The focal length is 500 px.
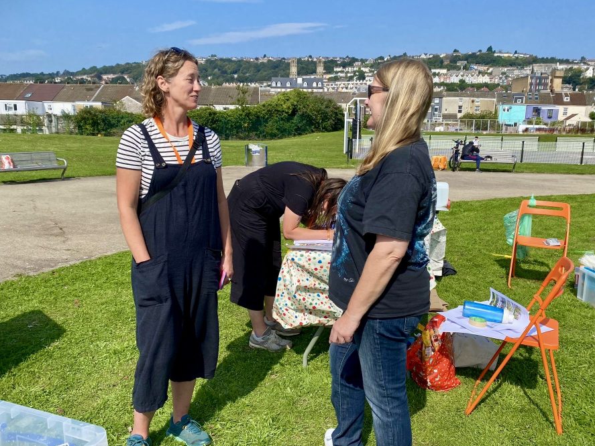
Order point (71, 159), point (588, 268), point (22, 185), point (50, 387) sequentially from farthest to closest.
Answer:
point (71, 159) → point (22, 185) → point (588, 268) → point (50, 387)

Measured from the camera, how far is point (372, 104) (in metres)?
2.07

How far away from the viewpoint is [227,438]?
307cm

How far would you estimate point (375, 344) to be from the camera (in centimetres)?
217

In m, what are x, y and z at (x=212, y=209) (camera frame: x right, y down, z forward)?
(-0.44, -0.07, 2.60)

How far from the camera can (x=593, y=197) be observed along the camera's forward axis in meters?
11.8

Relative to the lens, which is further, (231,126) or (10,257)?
(231,126)

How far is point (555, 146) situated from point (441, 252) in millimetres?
20481

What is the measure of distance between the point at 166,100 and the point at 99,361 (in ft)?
7.88

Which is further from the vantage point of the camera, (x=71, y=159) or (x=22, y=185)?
(x=71, y=159)

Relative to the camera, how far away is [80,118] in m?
32.9

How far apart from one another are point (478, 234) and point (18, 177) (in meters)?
11.9

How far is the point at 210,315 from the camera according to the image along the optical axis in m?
2.75

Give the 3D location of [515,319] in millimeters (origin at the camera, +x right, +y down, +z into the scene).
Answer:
(1441, 640, 3316)

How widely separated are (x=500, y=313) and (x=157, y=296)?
222 cm

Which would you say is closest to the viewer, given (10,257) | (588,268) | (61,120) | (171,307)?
(171,307)

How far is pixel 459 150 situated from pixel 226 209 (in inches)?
657

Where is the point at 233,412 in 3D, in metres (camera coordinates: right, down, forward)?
(-0.43, 1.26, 3.35)

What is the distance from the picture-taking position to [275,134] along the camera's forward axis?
37526 millimetres

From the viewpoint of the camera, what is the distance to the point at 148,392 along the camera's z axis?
8.53ft

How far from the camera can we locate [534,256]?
722cm

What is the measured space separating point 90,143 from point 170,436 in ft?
84.7

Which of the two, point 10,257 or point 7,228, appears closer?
point 10,257
